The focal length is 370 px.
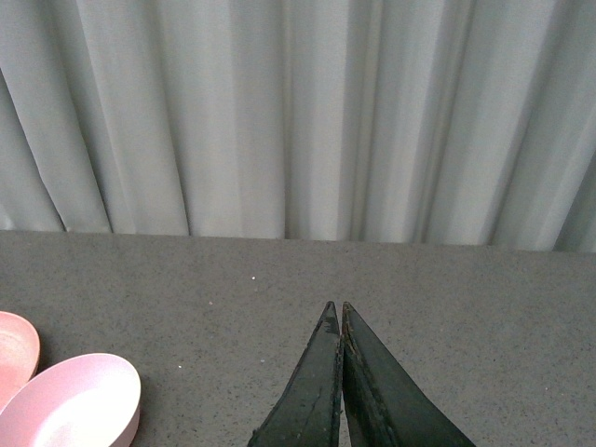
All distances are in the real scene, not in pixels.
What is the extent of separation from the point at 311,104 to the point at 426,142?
19.0cm

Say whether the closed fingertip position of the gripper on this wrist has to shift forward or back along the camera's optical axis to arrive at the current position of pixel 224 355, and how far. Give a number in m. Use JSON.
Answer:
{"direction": "forward", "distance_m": 0.343}

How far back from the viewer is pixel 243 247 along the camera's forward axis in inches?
25.10

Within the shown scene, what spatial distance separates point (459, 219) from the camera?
25.89 inches

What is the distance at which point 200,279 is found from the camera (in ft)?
1.842

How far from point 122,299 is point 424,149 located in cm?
50.7

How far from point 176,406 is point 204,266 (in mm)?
239

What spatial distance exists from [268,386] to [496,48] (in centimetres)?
53.9

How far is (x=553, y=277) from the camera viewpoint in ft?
1.892

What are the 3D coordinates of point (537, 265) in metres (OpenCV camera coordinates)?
(0.391, 0.062, 0.602)

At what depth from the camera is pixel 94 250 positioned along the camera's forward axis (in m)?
0.627

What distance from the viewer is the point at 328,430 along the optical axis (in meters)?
0.060

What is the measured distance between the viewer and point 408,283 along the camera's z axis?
561mm

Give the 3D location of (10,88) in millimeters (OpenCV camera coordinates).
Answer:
(-404, -197, 516)

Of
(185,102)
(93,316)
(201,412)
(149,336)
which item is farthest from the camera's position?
(185,102)

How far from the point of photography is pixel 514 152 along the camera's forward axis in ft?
1.950

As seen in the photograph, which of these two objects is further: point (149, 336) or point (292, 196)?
point (292, 196)

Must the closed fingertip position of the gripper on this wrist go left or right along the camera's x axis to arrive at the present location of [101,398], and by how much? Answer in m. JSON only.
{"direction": "left", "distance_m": 0.213}

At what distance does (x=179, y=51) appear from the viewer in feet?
1.691

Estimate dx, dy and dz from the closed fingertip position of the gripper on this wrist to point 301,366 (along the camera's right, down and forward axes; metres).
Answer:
(-0.007, 0.005, -0.026)

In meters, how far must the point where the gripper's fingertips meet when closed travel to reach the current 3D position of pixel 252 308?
0.424

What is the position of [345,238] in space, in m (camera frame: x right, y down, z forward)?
(0.085, 0.020, 0.683)

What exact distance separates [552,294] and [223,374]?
1.580 ft

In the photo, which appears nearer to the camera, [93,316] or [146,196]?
[93,316]

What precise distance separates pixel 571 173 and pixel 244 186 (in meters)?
0.519

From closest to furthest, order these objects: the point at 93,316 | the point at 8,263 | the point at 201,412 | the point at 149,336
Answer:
the point at 201,412
the point at 149,336
the point at 93,316
the point at 8,263

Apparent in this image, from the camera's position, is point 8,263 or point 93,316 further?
point 8,263
